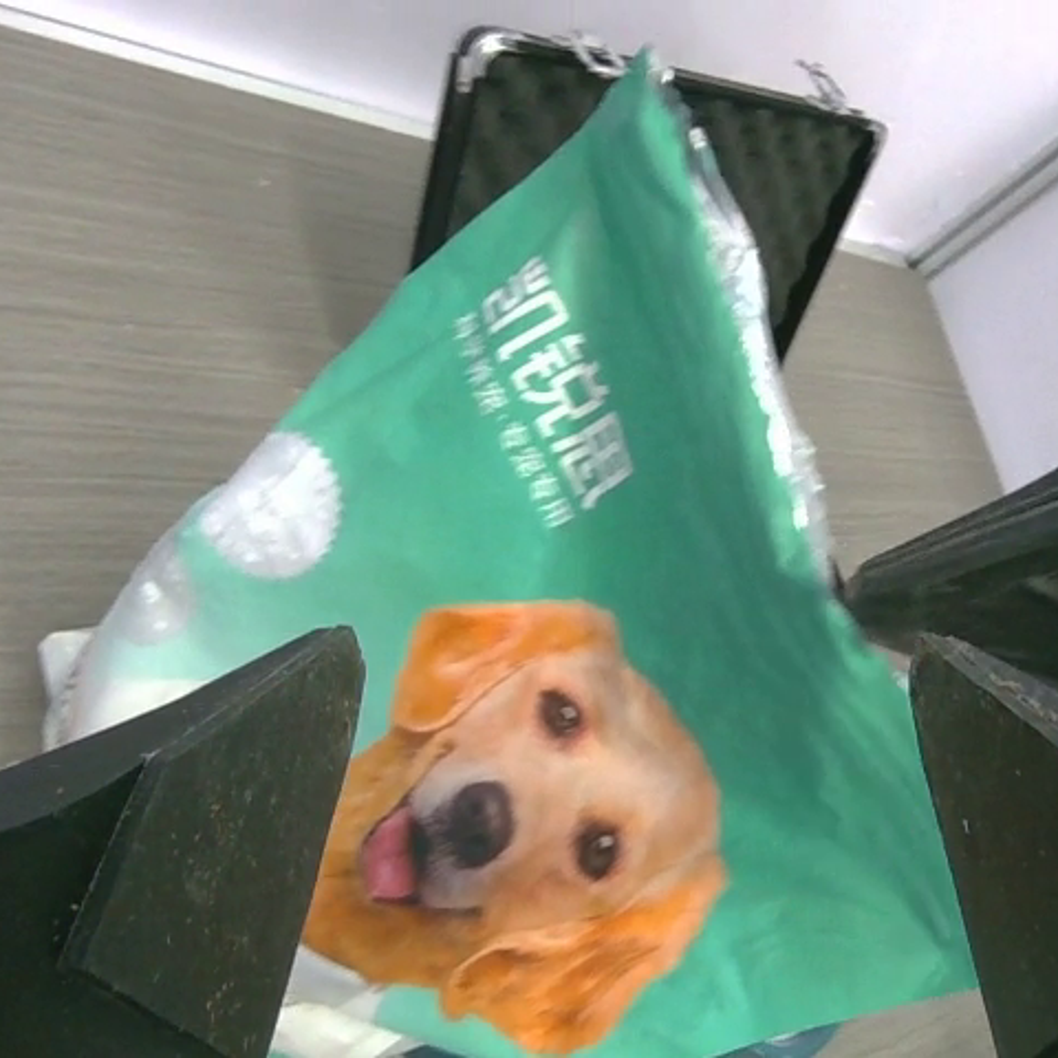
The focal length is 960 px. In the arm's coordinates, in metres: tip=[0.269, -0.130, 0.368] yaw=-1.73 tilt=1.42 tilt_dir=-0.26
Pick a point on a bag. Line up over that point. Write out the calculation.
Bag: pixel (633, 871)
Spot straight below the gripper: (187, 916)
Error right in the image ≈ 0.052 m
Error up in the image ≈ -0.017 m (as if seen from straight overhead; perspective puts the point's pixel above the landing spot)
Image right, in the arm's axes = (cos(yaw), sin(yaw)) = (cos(-1.73), sin(-1.73)) = (-0.159, -0.987)
Image up, in the arm's axes = (-sin(yaw), cos(yaw)) = (0.987, -0.159)
Move = error right · image right + error up · image up = 0.052 · (-0.159, -0.987) + (-0.017) · (0.987, -0.159) = (-0.025, -0.049) m
Target = tip + move = (0.269, -0.130) + (-0.025, -0.049) = (0.244, -0.179) m
Distance to move = √((-0.025)² + (-0.049)²) = 0.055 m
Lined up to begin with (within 0.02 m)? 0.055 ≥ 0.02, so no
